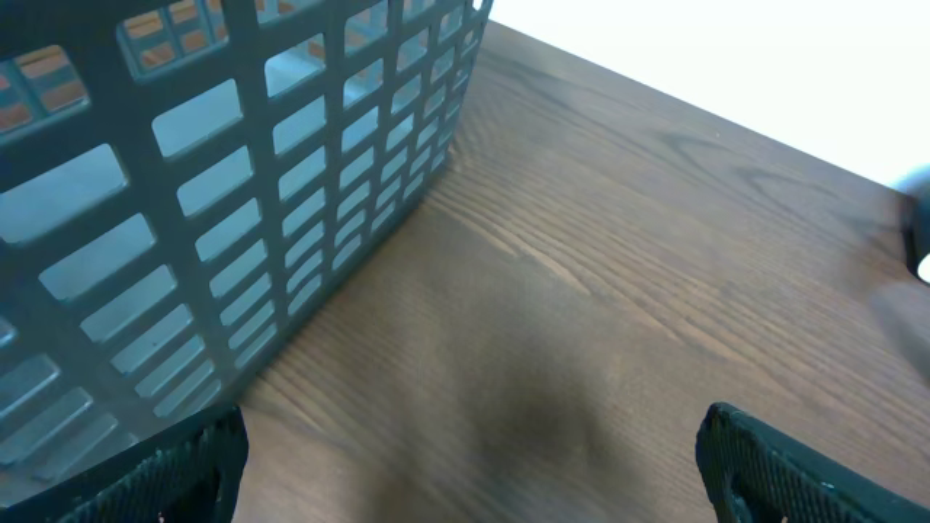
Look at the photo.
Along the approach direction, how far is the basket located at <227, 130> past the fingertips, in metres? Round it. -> approx. 0.06 m
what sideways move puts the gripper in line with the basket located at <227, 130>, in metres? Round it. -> left 0.07 m
